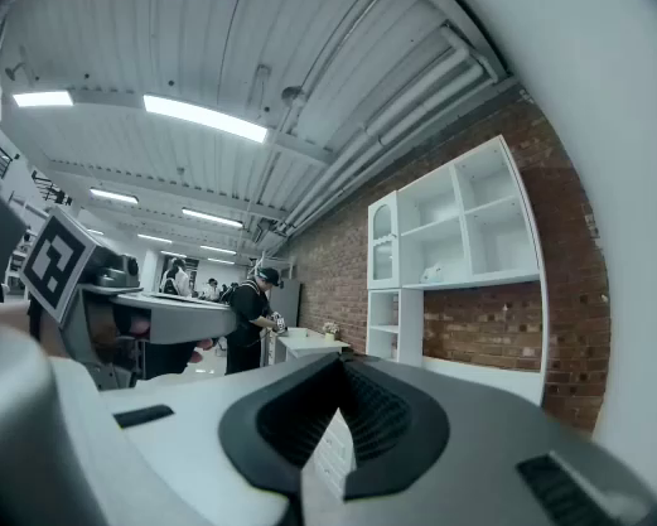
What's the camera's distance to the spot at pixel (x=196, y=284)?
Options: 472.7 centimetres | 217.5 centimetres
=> 472.7 centimetres
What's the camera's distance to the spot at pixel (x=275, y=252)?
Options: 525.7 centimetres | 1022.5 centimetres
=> 525.7 centimetres
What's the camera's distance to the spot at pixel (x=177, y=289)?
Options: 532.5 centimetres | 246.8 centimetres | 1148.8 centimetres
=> 246.8 centimetres
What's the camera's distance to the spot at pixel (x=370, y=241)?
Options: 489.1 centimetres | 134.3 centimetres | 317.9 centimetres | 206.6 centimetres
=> 134.3 centimetres
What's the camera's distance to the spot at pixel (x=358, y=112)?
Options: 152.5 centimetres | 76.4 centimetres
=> 152.5 centimetres
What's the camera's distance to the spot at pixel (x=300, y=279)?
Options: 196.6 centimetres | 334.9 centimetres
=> 334.9 centimetres
